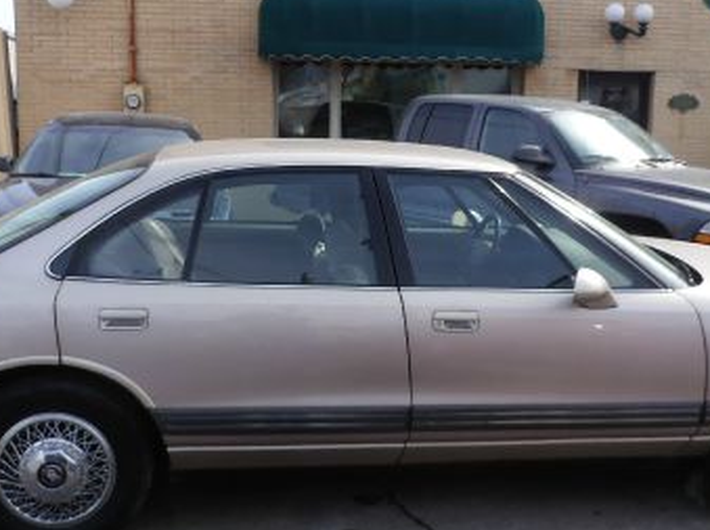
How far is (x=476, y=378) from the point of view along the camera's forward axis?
377cm

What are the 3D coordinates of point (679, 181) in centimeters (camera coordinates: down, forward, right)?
(-64, 756, 247)

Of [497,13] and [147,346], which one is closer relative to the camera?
[147,346]

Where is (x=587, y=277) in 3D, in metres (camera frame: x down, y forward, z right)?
(0.05, 3.72, 0.87)

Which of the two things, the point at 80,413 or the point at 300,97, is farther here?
the point at 300,97

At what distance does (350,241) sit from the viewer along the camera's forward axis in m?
3.85

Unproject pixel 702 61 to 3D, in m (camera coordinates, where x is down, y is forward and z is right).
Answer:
(-2.72, 13.25, 4.65)

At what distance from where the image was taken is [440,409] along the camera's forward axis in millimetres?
3768

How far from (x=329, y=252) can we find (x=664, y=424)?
1.47 m

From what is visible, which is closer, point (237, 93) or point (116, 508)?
point (116, 508)

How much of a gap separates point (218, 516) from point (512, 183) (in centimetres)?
180

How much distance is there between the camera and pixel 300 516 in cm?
409

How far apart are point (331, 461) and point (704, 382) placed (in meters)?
1.48

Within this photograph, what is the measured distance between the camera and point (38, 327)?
354cm

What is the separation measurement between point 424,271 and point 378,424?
60 centimetres

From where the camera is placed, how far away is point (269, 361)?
3.66m

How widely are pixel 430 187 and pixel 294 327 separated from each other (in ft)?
2.68

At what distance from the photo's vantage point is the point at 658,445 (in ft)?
13.0

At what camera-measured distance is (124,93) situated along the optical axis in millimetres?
11809

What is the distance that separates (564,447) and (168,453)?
1528 millimetres

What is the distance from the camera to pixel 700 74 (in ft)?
43.5
